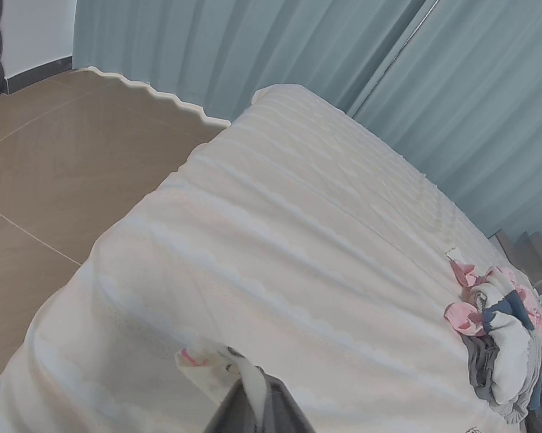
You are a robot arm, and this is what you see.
[INFO] pixel [411, 386] z-depth: 22.2cm.
[INFO] estimated depth of pixel [329, 228]: 34.6cm.
[INFO] pixel [448, 131] vs pixel [111, 408] nearer camera: Pixel [111, 408].
[INFO] front-most of pixel [386, 99], pixel [343, 231]: Pixel [343, 231].
[INFO] depth to pixel [412, 265]: 39.4cm.
